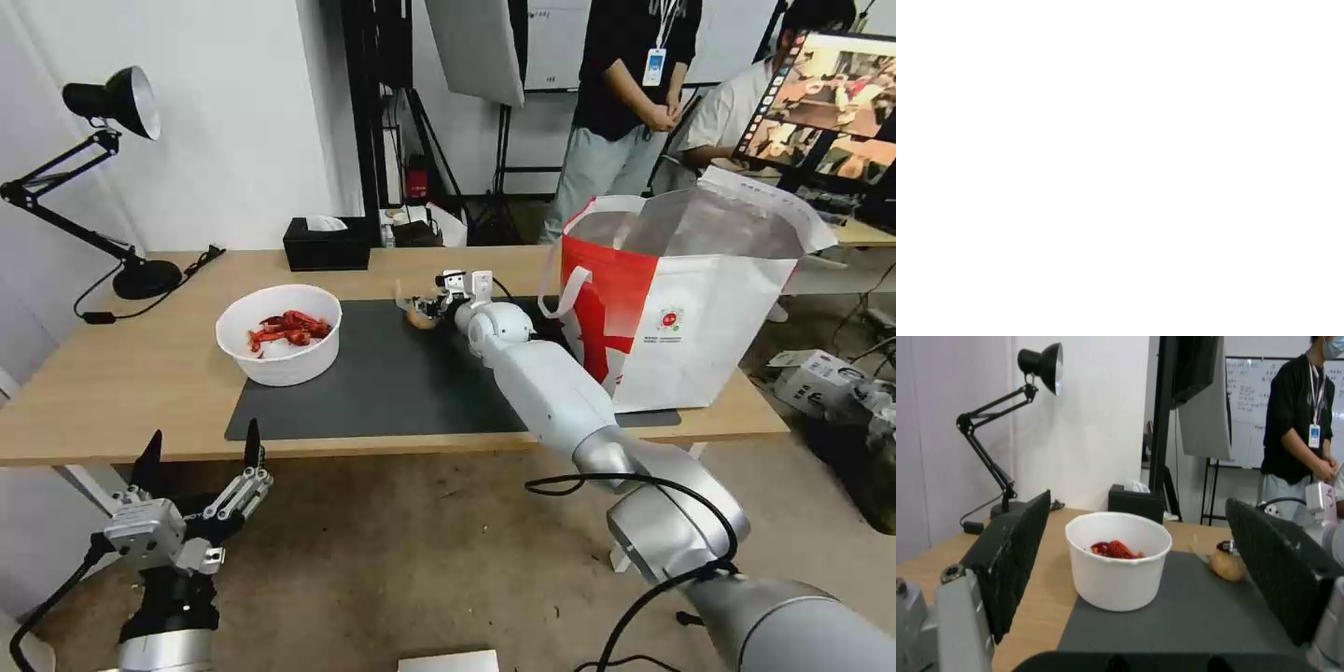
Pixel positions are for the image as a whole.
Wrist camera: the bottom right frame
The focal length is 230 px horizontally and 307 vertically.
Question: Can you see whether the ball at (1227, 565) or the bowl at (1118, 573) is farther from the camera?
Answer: The ball is more distant.

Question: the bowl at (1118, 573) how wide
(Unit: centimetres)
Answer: It's about 18.2 centimetres across.

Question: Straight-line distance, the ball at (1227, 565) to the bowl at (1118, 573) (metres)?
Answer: 0.293 metres or so.

